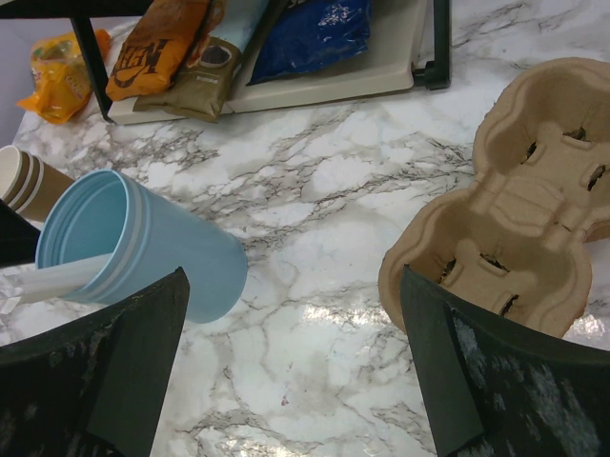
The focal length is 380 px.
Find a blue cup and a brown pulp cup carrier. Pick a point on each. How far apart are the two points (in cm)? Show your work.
Blue cup: pixel (107, 214), depth ≈ 34.5 cm
Brown pulp cup carrier: pixel (500, 240), depth ≈ 24.2 cm
Gap in the image plane ≈ 31.2 cm
Depth gap = 34.5 − 24.2 = 10.3 cm
Distance = √(gap in the image plane² + depth gap²) = √(31.2² + 10.3²) = 32.9 cm
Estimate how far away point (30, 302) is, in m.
0.24
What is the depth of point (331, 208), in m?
0.38
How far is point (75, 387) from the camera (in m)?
0.08
